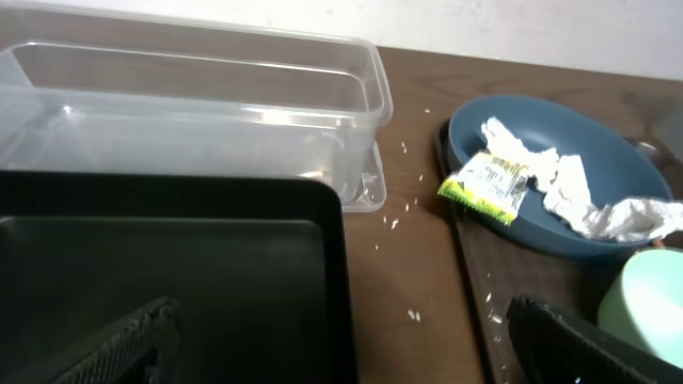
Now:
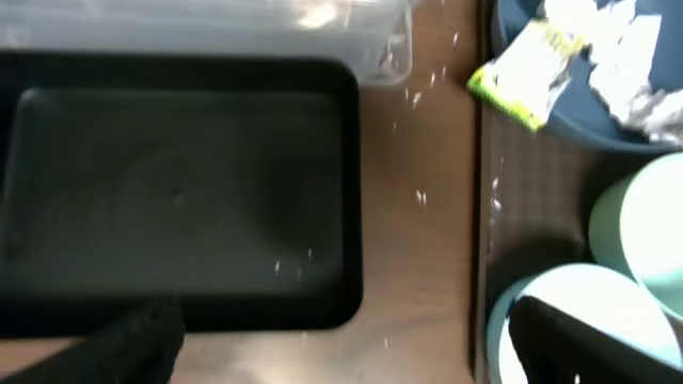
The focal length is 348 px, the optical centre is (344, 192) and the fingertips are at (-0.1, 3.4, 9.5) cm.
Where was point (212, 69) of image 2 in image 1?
[202, 189]
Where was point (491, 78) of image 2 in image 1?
[458, 184]
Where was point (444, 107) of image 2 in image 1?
[421, 230]
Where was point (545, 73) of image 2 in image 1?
[503, 183]
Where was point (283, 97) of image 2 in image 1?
[267, 220]
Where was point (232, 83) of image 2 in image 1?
[218, 206]
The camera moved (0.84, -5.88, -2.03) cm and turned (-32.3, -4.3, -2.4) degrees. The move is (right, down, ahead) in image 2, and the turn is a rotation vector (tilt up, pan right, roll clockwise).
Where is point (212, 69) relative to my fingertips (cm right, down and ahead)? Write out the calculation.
In image 1: (202, 189)
Lens distortion: small
With the camera's turn undone = (202, 189) rotated by (32.3, 4.3, 2.4) degrees = (213, -36)
Shift in y = -36 - 69 = -105 px
Pixels from centre = -36 - 192 = -228 px
Depth = (focal length × move down - pixels from centre × move ahead) / shift = (348 × (-5.88) - (-228) × (-2.03)) / (-105) = (-2046.24 - 462.84) / (-105) = -2509.08 / (-105) = 23.9 cm
Right of the camera = (x - centre x) × depth / focal length = (212 - 344) × 23.9 / 348 = -9.1 cm
Down from the camera = (y - centre y) × depth / focal length = (69 - 192) × 23.9 / 348 = -8.4 cm
From the fingertips = (right, down, depth) - fingertips = (-9.1, -8.4, 23.9) - (-0.1, 3.4, 9.5) = (-9.0, -11.8, 14.4) cm
If I closed now, would that point be between the fingertips? no
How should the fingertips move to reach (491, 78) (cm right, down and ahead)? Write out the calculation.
In image 1: (458, 184)
Lens distortion: small
With the camera's turn undone = (458, 184) rotated by (32.3, 4.3, 2.4) degrees = (520, -36)
Shift in y = -36 - 78 = -114 px
Pixels from centre = -36 - 192 = -228 px
Depth = (focal length × move down - pixels from centre × move ahead) / shift = (348 × (-5.88) - (-228) × (-2.03)) / (-114) = (-2046.24 - 462.84) / (-114) = -2509.08 / (-114) = 22.0 cm
Right of the camera = (x - centre x) × depth / focal length = (491 - 344) × 22.0 / 348 = 9.3 cm
Down from the camera = (y - centre y) × depth / focal length = (78 - 192) × 22.0 / 348 = -7.2 cm
From the fingertips = (right, down, depth) - fingertips = (9.3, -7.2, 22.0) - (-0.1, 3.4, 9.5) = (9.4, -10.6, 12.5) cm
If I closed now, would that point be between the fingertips? no
